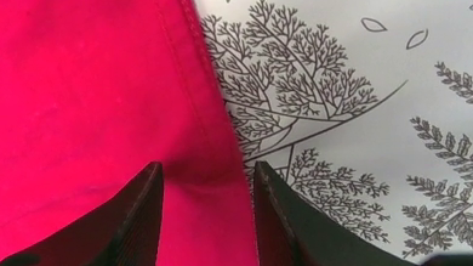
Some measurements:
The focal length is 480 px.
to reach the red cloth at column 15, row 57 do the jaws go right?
no
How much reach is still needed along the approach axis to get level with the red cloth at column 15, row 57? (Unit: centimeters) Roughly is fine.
4 centimeters
